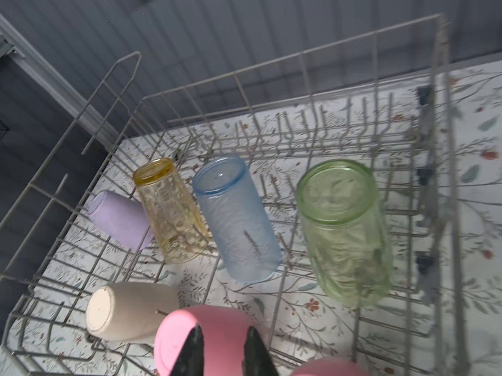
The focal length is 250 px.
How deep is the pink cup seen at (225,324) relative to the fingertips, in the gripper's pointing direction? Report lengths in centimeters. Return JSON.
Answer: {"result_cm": 12.0}
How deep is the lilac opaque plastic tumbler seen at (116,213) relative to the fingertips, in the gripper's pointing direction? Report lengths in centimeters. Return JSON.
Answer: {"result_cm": 31.0}
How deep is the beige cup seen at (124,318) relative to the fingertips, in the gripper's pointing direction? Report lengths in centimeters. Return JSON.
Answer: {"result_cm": 14.8}
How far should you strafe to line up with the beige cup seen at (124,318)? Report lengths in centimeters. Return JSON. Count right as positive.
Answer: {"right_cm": -12.6}
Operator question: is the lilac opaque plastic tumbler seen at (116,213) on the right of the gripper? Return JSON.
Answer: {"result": false}
